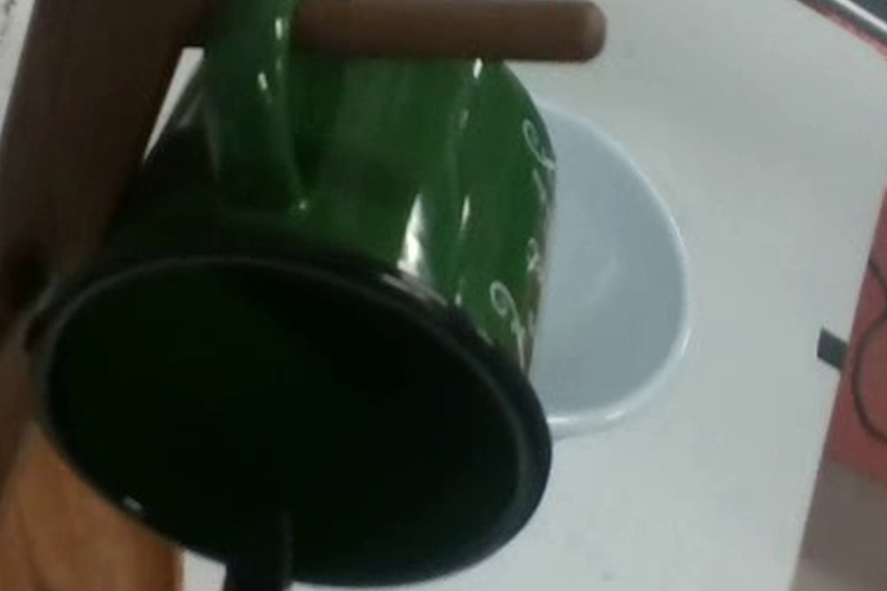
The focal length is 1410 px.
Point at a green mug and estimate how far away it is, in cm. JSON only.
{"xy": [292, 339], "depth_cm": 27.5}
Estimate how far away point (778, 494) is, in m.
0.553
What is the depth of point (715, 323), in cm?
59.0
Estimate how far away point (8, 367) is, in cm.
30.4
